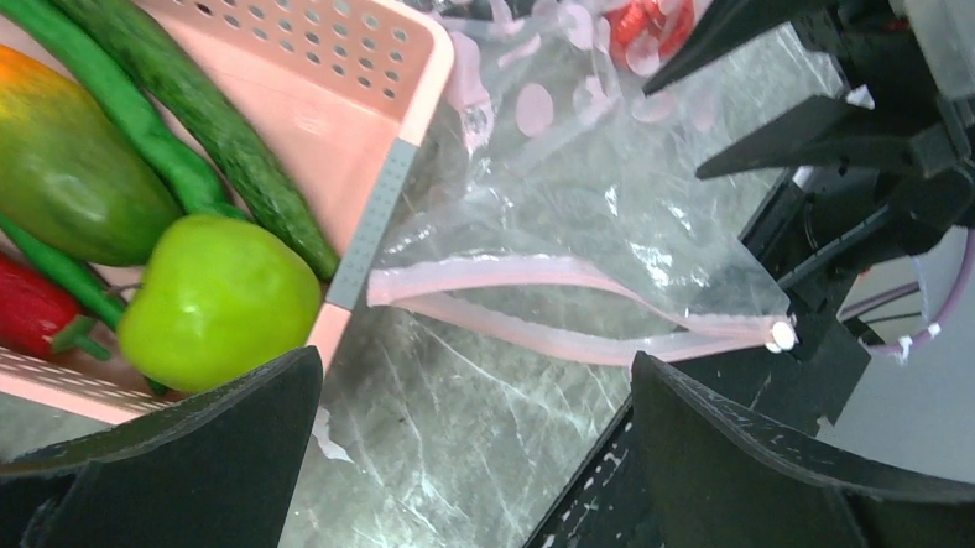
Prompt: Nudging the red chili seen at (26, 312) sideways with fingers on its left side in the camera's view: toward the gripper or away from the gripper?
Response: toward the gripper

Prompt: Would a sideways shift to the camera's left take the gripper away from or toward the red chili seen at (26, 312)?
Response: toward

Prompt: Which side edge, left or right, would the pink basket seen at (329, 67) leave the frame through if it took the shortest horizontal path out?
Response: left

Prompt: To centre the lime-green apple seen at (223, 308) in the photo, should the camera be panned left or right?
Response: left

